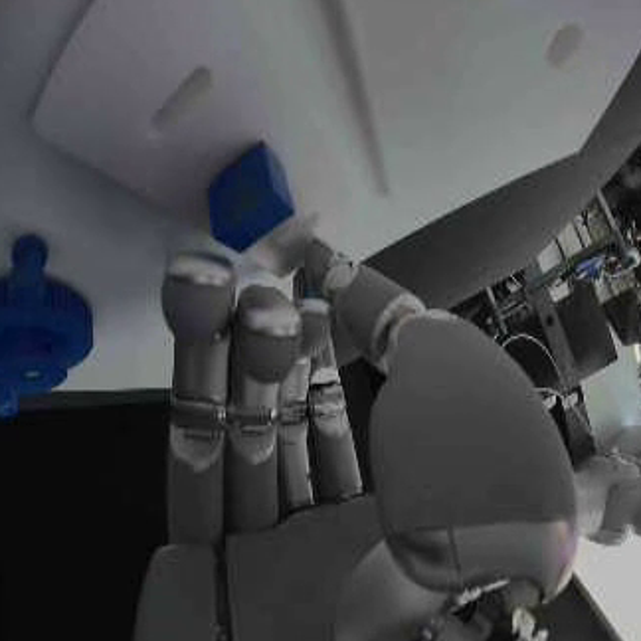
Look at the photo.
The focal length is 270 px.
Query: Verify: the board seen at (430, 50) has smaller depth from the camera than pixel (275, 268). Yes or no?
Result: Yes.
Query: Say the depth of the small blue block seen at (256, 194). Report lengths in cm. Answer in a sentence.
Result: Measured from the camera, the small blue block seen at (256, 194) is 6.6 cm away.
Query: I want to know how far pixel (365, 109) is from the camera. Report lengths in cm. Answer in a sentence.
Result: The image puts pixel (365, 109) at a depth of 7.4 cm.
